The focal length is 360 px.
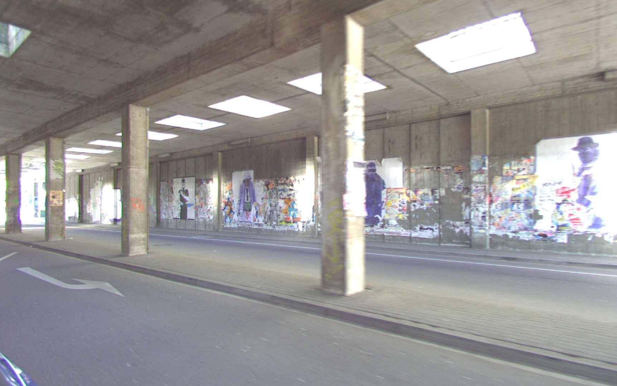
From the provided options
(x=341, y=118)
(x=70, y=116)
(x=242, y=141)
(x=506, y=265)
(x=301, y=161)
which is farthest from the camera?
(x=242, y=141)

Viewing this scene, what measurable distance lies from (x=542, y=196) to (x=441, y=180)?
3.04m

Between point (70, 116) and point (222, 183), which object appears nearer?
point (70, 116)

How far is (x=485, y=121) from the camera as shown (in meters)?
11.7

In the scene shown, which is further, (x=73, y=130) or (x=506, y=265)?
(x=73, y=130)

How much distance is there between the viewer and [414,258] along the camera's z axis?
10.7 m

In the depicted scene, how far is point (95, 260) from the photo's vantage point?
959 centimetres

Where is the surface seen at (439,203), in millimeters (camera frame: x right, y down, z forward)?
(4662, 358, 12790)

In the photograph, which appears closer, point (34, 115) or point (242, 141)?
point (34, 115)

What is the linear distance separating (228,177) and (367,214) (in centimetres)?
1576

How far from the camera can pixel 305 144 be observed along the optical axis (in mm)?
16710

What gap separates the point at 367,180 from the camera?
5679 mm

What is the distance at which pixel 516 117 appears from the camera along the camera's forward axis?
37.1ft

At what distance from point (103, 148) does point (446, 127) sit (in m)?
18.5

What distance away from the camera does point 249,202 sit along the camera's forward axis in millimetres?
19122

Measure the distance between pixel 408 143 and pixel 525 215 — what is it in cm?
457

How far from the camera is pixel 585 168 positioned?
10171 millimetres

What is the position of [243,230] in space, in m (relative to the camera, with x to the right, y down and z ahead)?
(-3.54, 2.00, 19.36)

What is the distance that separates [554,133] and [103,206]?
32.8m

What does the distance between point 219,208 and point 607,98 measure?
17372 millimetres

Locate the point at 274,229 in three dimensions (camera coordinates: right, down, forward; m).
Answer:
(-1.71, 1.75, 17.88)

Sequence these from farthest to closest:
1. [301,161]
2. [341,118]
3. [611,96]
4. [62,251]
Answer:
1. [301,161]
2. [62,251]
3. [611,96]
4. [341,118]

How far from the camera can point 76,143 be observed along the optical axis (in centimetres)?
1902
